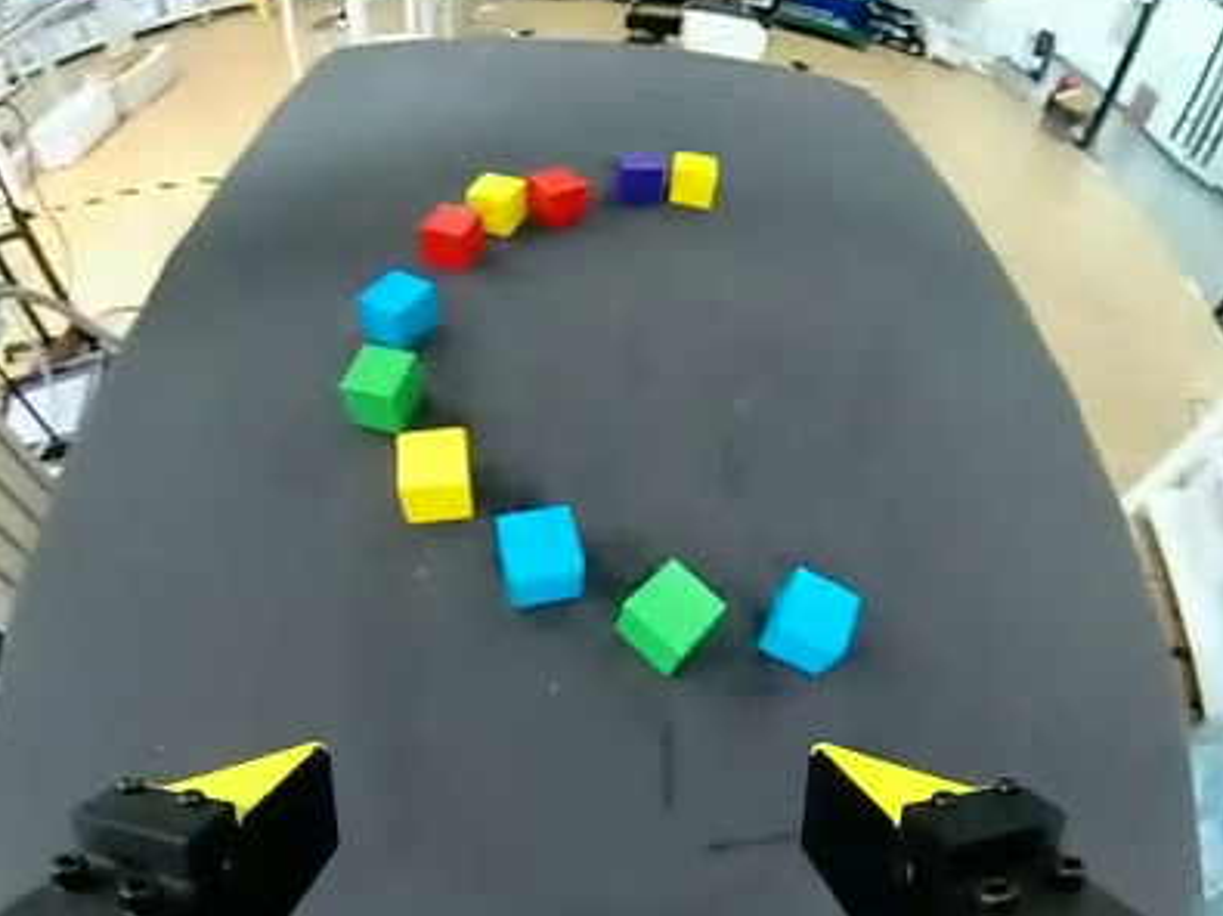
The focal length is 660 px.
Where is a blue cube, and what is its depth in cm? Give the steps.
Pixel: (809, 626)
Edge pixels: (793, 667), (832, 582)
Size in pixels = sqrt((832 - 793)**2 + (667 - 582)**2) = 94 px
Physical size ~ 3.9 cm
Distance from the camera = focal length * physical size / size in pixels = 660 * 3.9 / 94 = 27.4 cm
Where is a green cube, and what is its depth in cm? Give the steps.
Pixel: (673, 611)
Edge pixels: (638, 588), (698, 642)
Size in pixels = sqrt((698 - 638)**2 + (642 - 588)**2) = 81 px
Physical size ~ 3.2 cm
Distance from the camera = focal length * physical size / size in pixels = 660 * 3.2 / 81 = 26.1 cm
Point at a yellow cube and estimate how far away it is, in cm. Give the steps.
Pixel: (431, 456)
Edge pixels: (431, 432), (436, 521)
Size in pixels = sqrt((436 - 431)**2 + (521 - 432)**2) = 89 px
Physical size ~ 4.0 cm
Distance from the camera = focal length * physical size / size in pixels = 660 * 4.0 / 89 = 29.7 cm
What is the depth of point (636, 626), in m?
0.259
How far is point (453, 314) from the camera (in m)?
0.366
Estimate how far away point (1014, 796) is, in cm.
6.9
